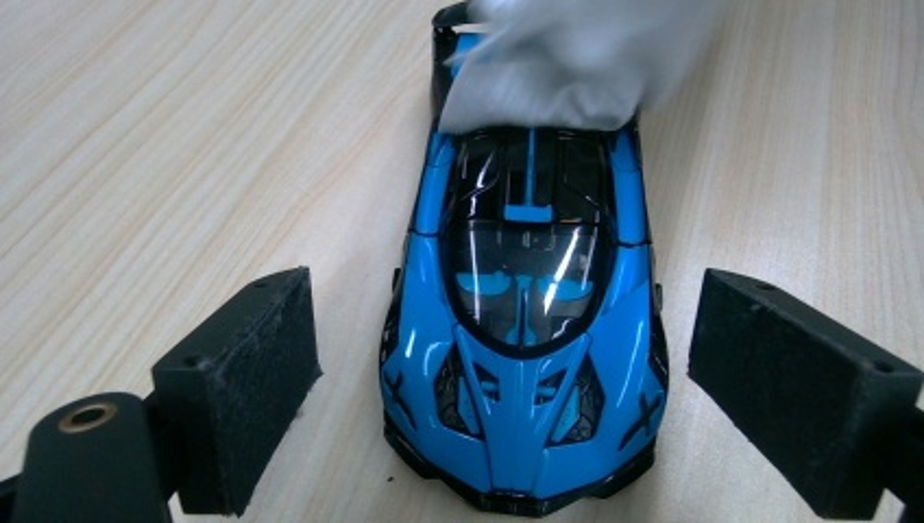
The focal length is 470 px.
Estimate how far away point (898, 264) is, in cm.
13.7
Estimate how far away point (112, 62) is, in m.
0.211
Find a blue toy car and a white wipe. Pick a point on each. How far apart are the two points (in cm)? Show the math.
Blue toy car: at (524, 354), depth ≈ 11.0 cm
White wipe: at (576, 59), depth ≈ 11.9 cm
Offset in the image plane ≈ 7.4 cm
Depth offset = 11.9 − 11.0 = 0.9 cm
Distance = √(offset in the image plane² + depth offset²) = √(7.4² + 0.9²) = 7.5 cm
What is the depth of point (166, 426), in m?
0.063
